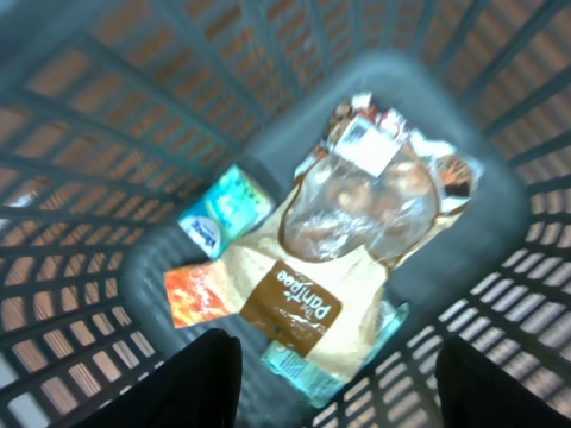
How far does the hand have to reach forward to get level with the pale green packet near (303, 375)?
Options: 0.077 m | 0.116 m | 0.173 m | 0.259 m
0.173 m
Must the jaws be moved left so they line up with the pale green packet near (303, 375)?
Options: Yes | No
Yes
